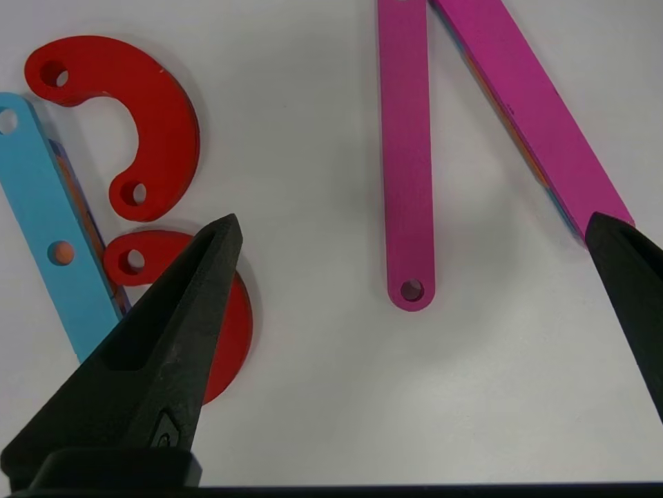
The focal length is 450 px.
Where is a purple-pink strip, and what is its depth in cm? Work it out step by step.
Pixel: (513, 94)
Edges: (511, 125), (558, 95)
Size in the image = √((558 - 511)² + (125 - 95)²) = 56 px
True size ≈ 2.0 cm
Depth = focal length × true size / size in the image = 450 × 2.0 / 56 = 16.1 cm
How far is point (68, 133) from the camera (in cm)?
16.8
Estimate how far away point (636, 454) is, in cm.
18.3
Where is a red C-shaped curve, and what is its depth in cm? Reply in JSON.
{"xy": [108, 68], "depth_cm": 16.0}
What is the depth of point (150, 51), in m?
0.17
